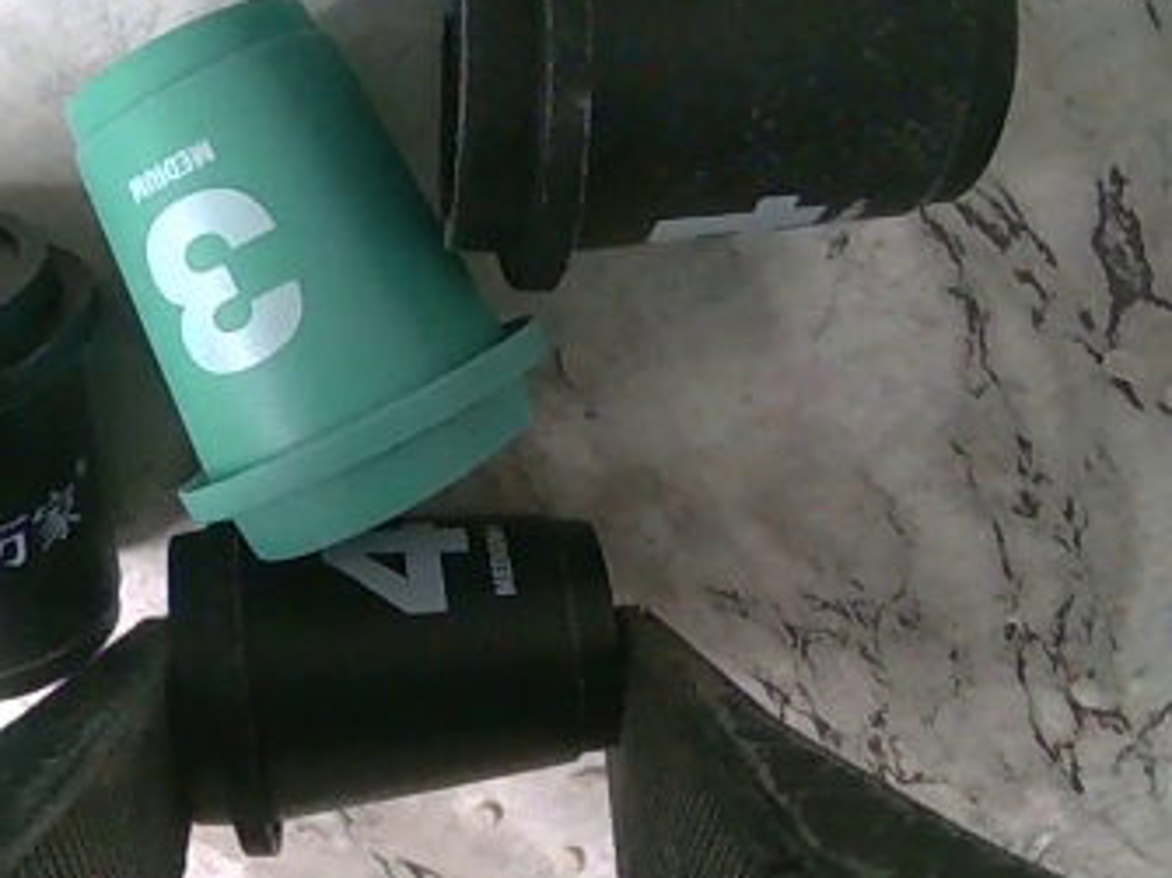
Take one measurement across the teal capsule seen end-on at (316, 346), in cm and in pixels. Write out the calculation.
True span ~ 4.4 cm
Endpoints: (126, 61), (419, 500)
Span in pixels = sqrt((419 - 126)**2 + (500 - 61)**2) = 528 px
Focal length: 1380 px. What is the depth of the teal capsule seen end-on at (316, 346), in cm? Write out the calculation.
Distance from the camera = focal length * true span / span in pixels = 1380 * 4.4 / 528 = 11.5 cm
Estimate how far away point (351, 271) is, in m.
0.11
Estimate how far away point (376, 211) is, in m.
0.12
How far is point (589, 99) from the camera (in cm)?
9.9
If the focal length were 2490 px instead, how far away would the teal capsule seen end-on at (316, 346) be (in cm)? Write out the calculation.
Distance from the camera = focal length * true span / span in pixels = 2490 * 4.4 / 528 = 20.8 cm
